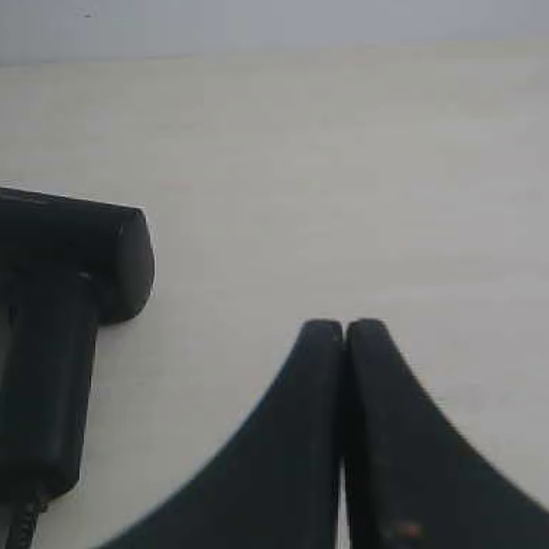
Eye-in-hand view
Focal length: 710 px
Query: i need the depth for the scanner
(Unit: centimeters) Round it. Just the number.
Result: 33
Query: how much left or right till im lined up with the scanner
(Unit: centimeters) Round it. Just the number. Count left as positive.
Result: 14
